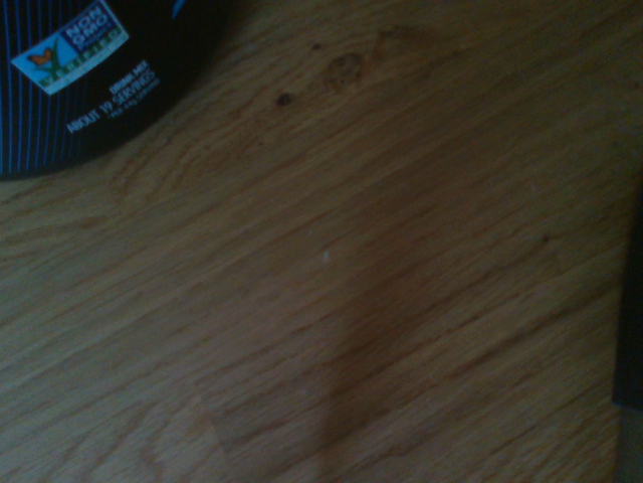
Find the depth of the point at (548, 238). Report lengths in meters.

Roughly 0.164 m.

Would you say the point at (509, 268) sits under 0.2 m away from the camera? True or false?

true

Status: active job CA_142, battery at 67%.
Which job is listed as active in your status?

CA_142

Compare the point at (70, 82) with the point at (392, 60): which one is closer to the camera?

The point at (70, 82) is closest.

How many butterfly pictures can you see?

I can see one butterfly picture.

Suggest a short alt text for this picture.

Dim close-up of a wood-grain surface

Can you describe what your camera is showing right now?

I'm looking at a brown wood-grain surface in dim light, with a soft shadow running across it. Part of a dark container or package with a printed label sticks into the top left corner, and the edge of something dark shows at the right.

